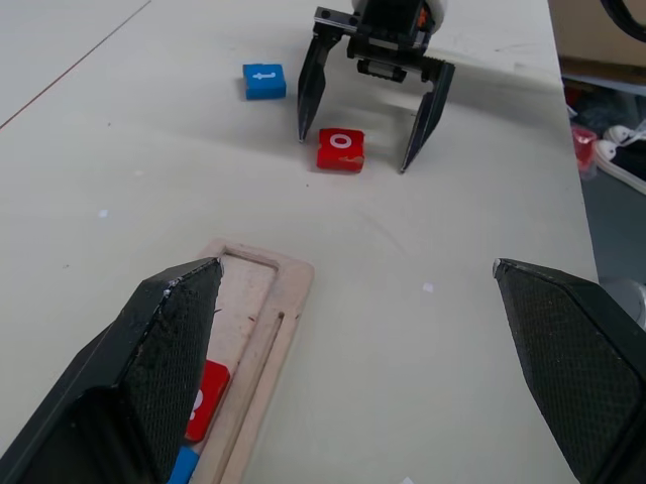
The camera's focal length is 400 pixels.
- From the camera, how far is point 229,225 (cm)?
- 22.4 centimeters
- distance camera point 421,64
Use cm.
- 25.2 centimeters
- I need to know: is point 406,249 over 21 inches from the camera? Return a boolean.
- false
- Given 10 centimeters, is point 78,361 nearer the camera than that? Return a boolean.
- true
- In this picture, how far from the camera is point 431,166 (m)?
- 0.263 meters
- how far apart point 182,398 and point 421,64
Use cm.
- 24.6 centimeters
